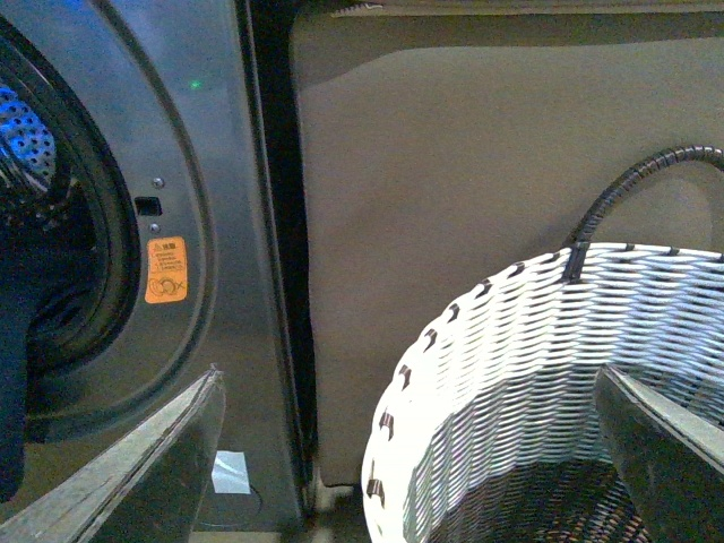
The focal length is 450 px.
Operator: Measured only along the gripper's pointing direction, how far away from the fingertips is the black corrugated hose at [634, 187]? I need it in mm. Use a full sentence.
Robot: Looking down the gripper's axis, the fingertips are behind the black corrugated hose at [634, 187] by 245 mm.
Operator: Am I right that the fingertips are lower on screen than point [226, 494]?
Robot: No.
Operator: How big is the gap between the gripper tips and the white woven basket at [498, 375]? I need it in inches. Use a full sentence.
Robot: From the fingertips, the distance to the white woven basket at [498, 375] comes to 11.2 in.
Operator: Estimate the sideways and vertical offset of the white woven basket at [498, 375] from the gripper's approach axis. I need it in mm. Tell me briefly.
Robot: Shift 100 mm to the right and 179 mm down.
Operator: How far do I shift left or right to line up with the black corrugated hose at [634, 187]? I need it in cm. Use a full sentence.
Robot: In the left-right direction, the black corrugated hose at [634, 187] is displaced from the claw by 19.3 cm to the right.
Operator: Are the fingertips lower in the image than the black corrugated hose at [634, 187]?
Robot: Yes.
